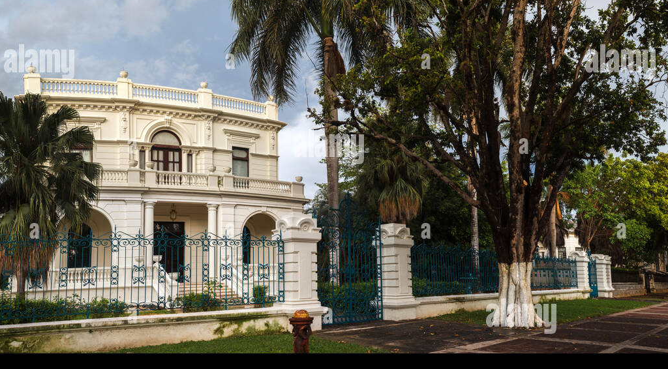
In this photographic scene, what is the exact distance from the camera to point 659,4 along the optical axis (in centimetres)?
1241

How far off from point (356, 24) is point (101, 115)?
13.8m

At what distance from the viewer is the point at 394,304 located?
14.1 meters

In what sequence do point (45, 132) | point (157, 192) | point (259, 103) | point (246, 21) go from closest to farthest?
point (45, 132), point (246, 21), point (157, 192), point (259, 103)

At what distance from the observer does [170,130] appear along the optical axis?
26405 mm

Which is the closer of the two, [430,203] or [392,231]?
[392,231]

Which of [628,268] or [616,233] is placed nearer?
[616,233]

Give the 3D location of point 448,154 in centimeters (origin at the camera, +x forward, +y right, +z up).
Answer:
(1397, 299, 79)

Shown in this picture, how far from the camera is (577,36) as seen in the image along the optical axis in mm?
14421

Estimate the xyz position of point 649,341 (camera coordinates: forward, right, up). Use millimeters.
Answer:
(10563, 6179, -3086)

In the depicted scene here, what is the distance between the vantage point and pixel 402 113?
13.5 m

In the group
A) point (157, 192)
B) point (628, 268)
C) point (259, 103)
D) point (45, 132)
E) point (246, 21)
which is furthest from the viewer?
point (628, 268)

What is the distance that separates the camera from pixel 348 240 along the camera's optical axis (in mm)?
13578

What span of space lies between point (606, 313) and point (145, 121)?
69.1 feet

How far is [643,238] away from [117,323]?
32556mm

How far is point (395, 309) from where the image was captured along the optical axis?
46.3 feet

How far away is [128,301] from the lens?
16018 millimetres

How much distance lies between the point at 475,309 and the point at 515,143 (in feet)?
21.9

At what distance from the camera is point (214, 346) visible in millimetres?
9651

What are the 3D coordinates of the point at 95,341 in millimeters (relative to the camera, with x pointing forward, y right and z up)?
(9277, -4145, -2738)

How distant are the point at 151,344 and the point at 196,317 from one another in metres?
0.95

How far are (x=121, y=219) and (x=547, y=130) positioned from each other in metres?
16.9

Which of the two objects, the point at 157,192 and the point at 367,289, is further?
the point at 157,192
